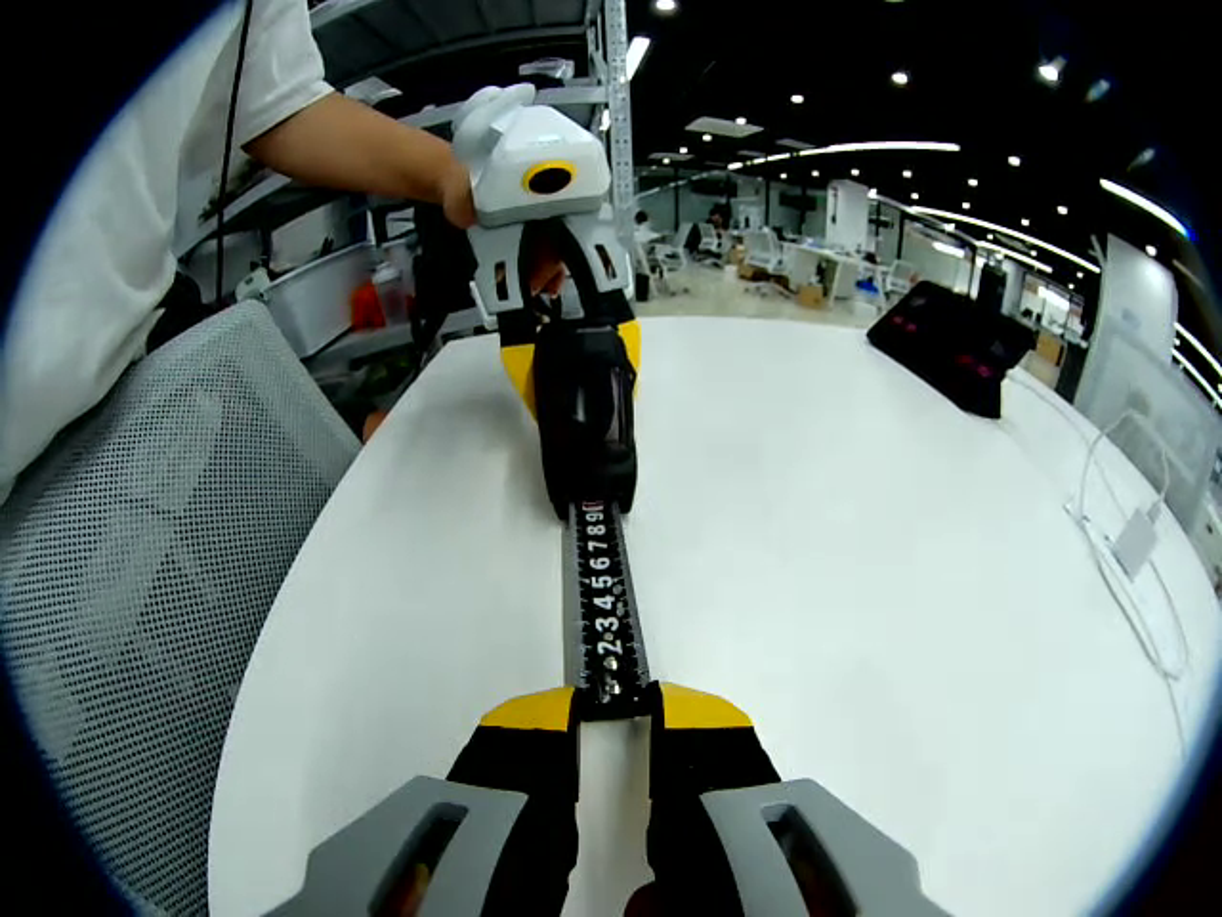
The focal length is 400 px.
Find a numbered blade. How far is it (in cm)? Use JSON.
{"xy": [608, 669], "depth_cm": 11.7}
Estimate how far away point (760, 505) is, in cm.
20.4
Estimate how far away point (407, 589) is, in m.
0.17
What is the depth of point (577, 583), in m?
0.15
